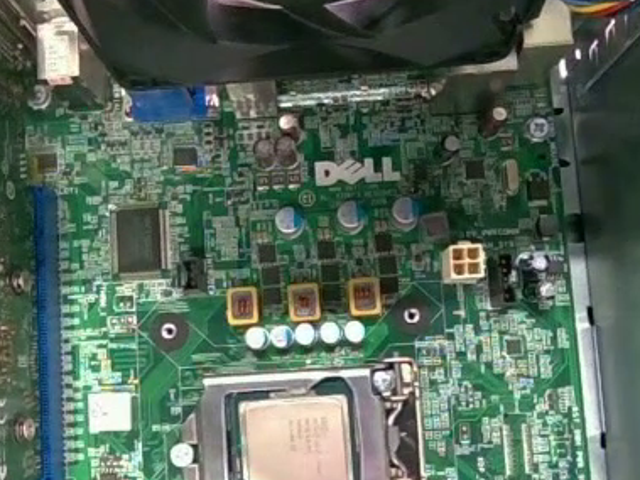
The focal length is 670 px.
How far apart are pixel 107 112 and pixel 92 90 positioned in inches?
0.53

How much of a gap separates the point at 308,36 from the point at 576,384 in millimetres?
128

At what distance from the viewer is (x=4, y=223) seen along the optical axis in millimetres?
177

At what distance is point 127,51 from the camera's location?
148 millimetres

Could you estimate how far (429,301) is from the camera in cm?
20.7

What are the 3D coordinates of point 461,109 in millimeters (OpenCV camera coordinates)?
(44, -40, 215)

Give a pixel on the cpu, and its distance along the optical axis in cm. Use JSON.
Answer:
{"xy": [294, 448], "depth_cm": 19.2}

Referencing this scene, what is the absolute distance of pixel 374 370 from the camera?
0.660ft

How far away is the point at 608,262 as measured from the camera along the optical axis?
0.664 ft

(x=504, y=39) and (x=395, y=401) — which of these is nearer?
(x=504, y=39)

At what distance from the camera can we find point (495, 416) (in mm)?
201

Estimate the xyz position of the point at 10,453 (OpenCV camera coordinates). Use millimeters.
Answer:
(-82, 56, 168)

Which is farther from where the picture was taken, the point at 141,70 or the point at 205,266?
the point at 205,266

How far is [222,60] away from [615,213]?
120 mm

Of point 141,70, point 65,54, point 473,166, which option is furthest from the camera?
point 473,166

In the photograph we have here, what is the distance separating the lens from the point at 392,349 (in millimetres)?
204

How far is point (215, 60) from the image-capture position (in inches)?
6.29

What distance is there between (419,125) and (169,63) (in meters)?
0.09

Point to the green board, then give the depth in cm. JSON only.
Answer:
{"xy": [461, 399], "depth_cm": 20.2}
